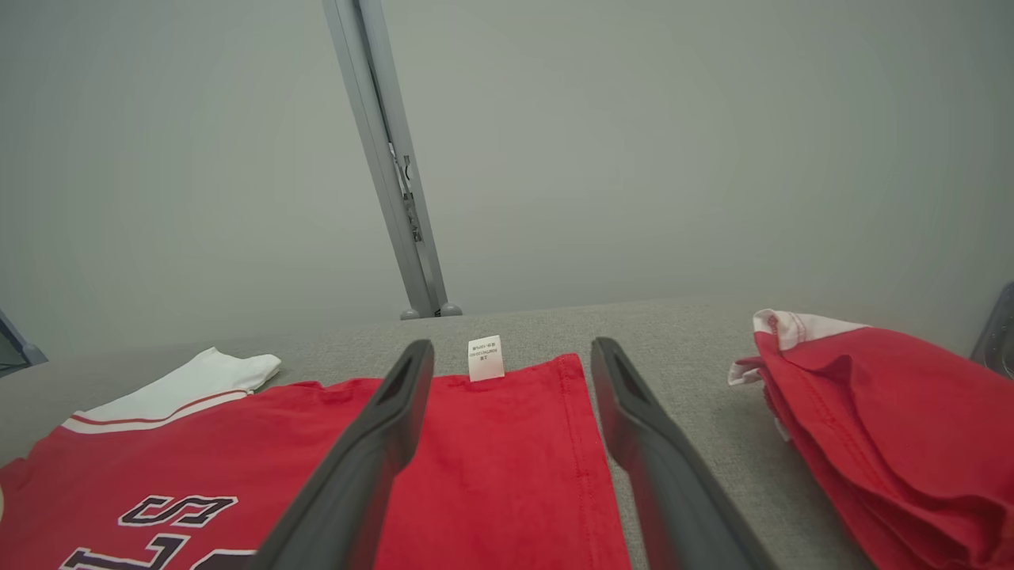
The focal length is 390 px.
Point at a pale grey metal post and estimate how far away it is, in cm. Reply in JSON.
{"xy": [357, 26], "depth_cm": 55.2}
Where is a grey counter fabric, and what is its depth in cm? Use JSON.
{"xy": [681, 337], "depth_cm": 33.1}
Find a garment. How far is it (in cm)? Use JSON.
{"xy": [163, 497], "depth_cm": 23.4}
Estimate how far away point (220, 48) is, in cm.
56.5
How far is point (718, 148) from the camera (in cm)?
56.5
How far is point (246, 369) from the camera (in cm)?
35.3
